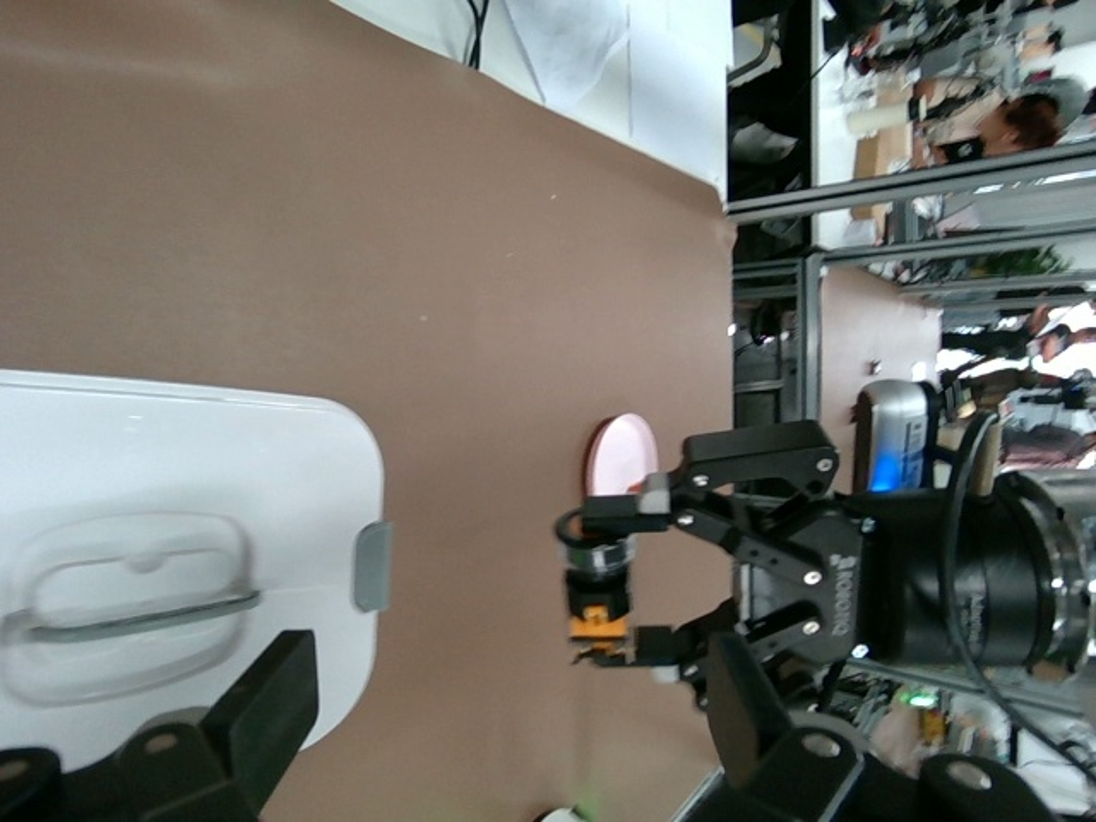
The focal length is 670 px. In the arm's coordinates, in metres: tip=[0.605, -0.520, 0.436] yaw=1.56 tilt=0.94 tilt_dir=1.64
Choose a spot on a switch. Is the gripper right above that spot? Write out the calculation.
Switch: pixel (600, 588)
Where the gripper would land: (84, 541)
Offset right in the picture ≈ 0.170 m
Offset up in the picture ≈ -0.033 m
Picture right, in the arm's axes = (cos(yaw), sin(yaw)) = (cos(1.56), sin(1.56)) = (0.011, 1.000)
Picture up, in the arm's axes = (-sin(yaw), cos(yaw)) = (-1.000, 0.011)
Move = offset right × picture right + offset up × picture up = 0.170 × (0.011, 1.000) + (-0.033) × (-1.000, 0.011) = (0.035, 0.170) m
Target = tip + move = (0.605, -0.520) + (0.035, 0.170) = (0.640, -0.350) m
Length of the move = √(0.035² + 0.170²) = 0.174 m
Lined up (within 0.02 m)? 0.174 ≥ 0.02, so no
